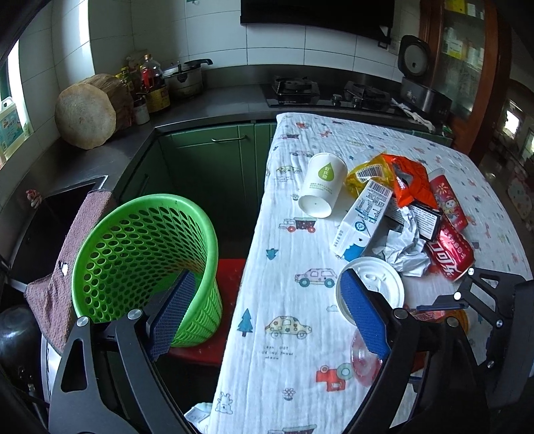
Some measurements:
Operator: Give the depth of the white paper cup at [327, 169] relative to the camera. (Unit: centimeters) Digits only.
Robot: 29.3
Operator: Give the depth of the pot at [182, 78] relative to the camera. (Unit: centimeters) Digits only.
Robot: 74.5
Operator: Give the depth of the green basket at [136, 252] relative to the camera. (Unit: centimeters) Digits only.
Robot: 37.1
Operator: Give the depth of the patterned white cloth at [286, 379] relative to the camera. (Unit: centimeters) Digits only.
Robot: 16.6
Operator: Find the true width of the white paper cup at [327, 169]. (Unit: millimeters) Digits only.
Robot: 55
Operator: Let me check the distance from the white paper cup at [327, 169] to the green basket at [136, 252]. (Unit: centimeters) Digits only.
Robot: 40.7
